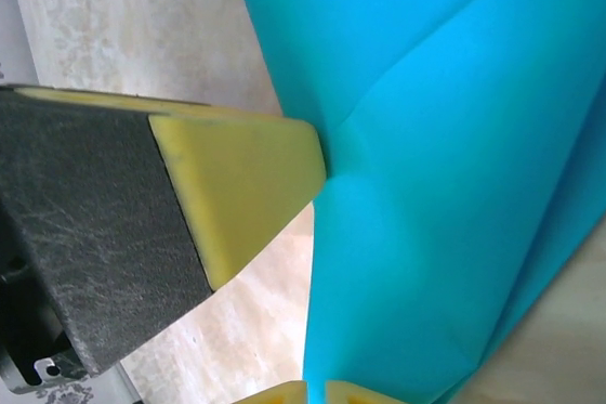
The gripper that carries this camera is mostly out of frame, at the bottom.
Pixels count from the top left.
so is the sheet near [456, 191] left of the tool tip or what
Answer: No
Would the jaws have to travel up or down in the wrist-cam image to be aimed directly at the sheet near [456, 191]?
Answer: Up
